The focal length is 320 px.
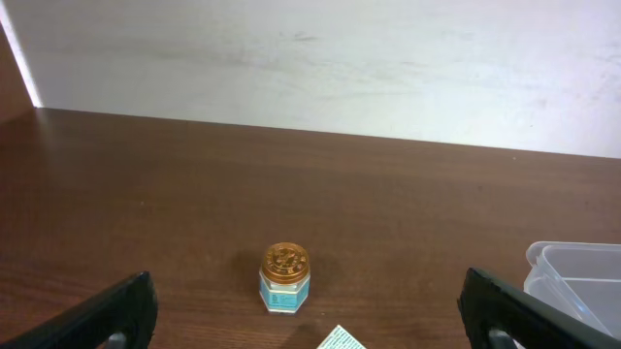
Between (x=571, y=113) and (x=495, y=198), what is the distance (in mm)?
302

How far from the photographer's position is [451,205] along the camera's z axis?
45.0 centimetres

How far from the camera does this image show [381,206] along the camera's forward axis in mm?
433

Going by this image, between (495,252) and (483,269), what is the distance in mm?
40

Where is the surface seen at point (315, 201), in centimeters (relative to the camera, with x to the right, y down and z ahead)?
(0.5, 3.5, 43.2)

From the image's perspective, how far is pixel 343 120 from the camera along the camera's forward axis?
628 millimetres

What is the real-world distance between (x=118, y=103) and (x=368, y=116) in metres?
0.495

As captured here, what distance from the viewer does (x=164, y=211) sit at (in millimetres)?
384

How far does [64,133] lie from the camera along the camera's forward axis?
54.1cm

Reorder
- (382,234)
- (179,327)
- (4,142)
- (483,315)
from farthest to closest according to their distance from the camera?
(4,142) > (382,234) > (179,327) > (483,315)

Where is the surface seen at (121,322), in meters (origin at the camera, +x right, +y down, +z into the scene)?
(-0.048, 0.037, 0.078)

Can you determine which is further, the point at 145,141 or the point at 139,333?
the point at 145,141

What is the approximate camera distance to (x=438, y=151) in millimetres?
606

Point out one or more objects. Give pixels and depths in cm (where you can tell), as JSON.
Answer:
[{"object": "white-green box", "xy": [342, 340]}, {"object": "gold lid", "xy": [286, 277], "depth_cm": 25.2}, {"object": "pale wall", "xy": [320, 68], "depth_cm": 57.7}]

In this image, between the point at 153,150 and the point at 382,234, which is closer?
the point at 382,234

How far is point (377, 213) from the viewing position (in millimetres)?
419

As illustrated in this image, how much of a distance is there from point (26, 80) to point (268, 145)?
492 millimetres

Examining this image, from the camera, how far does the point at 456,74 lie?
575mm
